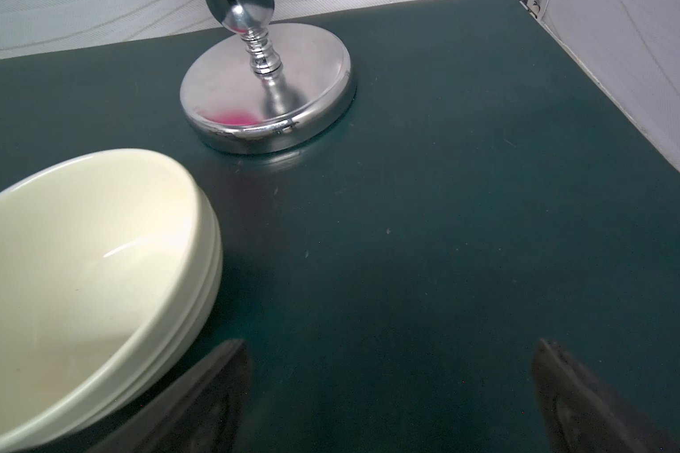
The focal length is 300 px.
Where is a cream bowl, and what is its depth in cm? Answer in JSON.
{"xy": [86, 259], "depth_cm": 16.1}
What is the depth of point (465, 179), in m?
0.217
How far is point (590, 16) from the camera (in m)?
0.321
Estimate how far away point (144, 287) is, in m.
0.166
